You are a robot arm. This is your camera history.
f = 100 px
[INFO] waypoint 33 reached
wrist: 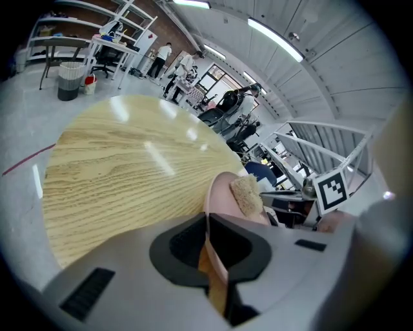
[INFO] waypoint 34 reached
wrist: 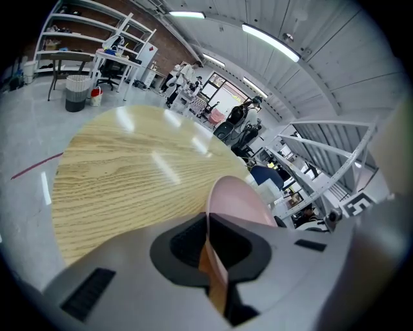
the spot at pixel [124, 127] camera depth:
0.15 meters
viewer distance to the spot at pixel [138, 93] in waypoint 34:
2.24 meters
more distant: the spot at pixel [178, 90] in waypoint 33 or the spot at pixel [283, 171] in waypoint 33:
the spot at pixel [178, 90] in waypoint 33
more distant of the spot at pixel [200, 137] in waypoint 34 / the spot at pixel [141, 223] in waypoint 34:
the spot at pixel [200, 137] in waypoint 34
